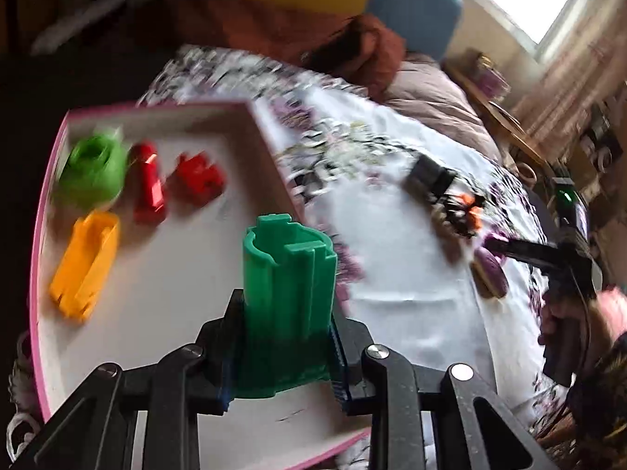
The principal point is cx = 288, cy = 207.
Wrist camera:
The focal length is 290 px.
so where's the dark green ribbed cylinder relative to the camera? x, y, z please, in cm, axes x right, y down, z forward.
0.1, 1.7, 7.7
